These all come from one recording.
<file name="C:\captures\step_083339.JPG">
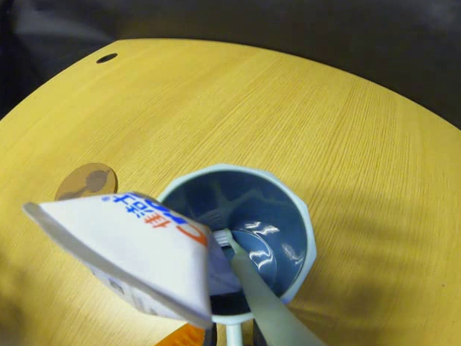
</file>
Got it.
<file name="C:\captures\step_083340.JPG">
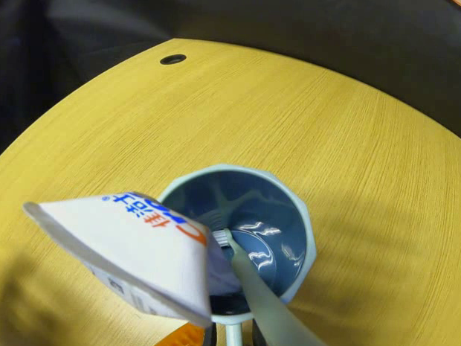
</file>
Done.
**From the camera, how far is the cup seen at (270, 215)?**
13 centimeters.

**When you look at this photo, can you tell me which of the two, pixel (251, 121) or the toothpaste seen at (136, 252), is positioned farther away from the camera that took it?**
Pixel (251, 121).

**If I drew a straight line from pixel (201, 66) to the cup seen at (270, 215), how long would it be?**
37 centimeters.

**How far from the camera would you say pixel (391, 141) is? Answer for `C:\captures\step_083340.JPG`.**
27 centimeters.

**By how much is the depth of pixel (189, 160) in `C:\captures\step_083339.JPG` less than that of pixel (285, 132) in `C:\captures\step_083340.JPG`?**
4 centimeters.

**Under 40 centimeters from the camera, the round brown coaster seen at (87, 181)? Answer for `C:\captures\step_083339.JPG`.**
Yep.

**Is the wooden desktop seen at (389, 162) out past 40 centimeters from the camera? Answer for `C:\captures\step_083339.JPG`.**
Nope.

